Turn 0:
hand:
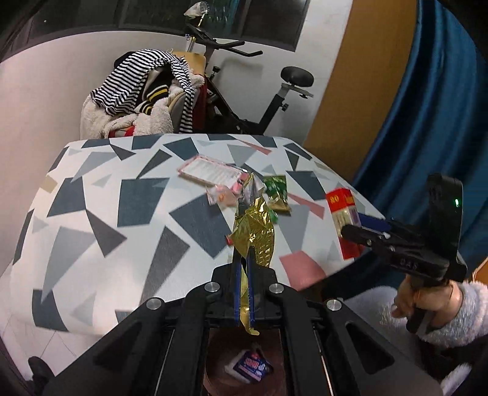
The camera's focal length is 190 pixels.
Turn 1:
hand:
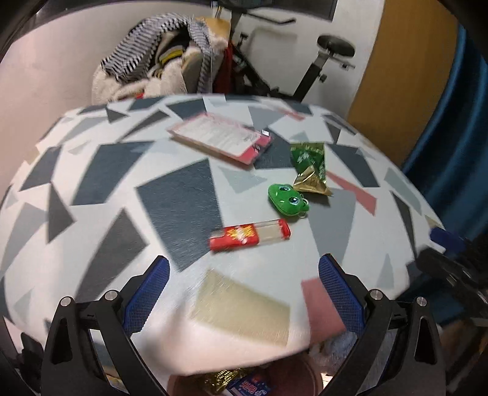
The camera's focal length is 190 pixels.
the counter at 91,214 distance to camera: 17.2cm
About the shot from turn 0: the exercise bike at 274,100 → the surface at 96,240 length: 111.7cm
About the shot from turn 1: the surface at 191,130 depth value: 29.1cm
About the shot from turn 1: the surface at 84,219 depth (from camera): 16.5cm
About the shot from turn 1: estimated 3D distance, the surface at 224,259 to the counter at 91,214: 16.9cm
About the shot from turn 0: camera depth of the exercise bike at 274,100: 100.7cm
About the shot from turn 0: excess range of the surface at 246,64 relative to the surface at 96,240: 89.2cm
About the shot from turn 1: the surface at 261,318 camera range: 13.7cm
